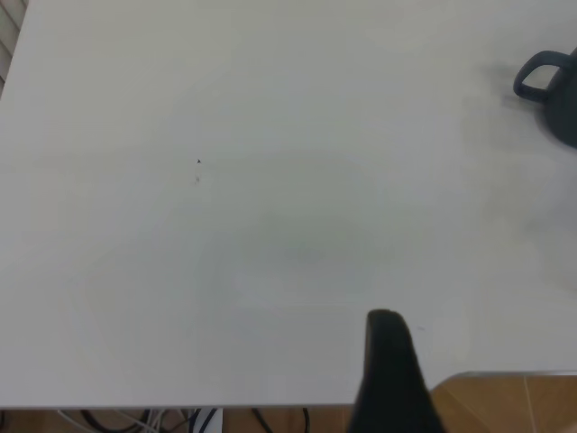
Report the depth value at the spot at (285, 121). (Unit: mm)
about 570 mm
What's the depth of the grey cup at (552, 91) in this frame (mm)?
about 539 mm
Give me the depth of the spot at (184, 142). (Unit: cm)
about 56.2 cm
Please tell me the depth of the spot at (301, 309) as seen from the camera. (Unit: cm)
about 48.4 cm
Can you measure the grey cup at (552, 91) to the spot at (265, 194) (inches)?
about 11.6 in
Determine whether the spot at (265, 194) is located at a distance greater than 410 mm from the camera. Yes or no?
yes
